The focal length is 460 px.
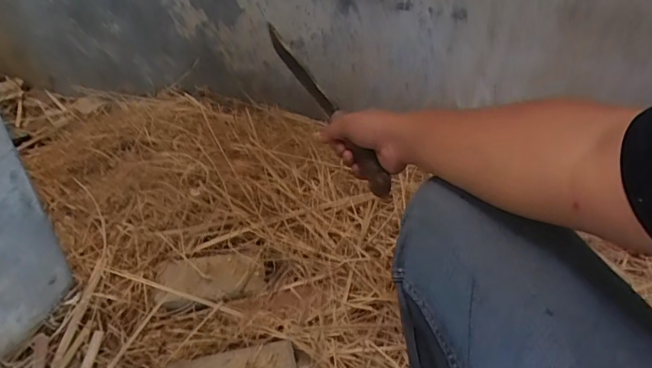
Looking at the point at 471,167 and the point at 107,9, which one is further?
the point at 107,9

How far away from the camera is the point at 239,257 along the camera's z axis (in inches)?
34.82

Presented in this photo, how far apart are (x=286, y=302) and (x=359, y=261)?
15.4 cm

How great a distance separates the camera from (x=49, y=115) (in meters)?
1.31

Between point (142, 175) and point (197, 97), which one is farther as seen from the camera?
point (197, 97)

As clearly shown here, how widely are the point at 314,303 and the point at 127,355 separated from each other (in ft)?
1.06

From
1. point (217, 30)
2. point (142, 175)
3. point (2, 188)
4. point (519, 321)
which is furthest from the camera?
point (217, 30)

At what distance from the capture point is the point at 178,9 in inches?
46.31

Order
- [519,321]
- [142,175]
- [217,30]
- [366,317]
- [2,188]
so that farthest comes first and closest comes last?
1. [217,30]
2. [142,175]
3. [366,317]
4. [2,188]
5. [519,321]

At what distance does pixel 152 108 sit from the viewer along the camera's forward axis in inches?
47.04

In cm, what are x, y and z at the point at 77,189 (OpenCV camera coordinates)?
(-58.0, 1.3, 108.5)

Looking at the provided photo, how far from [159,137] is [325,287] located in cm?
57.8

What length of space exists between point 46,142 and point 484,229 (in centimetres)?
119.2

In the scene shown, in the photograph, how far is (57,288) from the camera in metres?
0.82

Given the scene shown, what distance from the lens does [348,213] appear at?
3.263 ft

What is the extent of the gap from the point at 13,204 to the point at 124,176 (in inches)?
15.24

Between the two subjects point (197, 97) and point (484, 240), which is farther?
point (197, 97)

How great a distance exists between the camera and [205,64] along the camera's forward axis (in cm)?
125.5

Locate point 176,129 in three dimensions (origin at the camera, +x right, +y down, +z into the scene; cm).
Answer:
(-37.3, -13.5, 115.9)

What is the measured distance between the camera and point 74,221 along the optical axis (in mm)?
1033

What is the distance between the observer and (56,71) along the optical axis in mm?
1395

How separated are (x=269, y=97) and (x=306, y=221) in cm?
45.9

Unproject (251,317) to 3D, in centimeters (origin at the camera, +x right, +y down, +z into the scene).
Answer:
(-13.0, 23.3, 81.2)
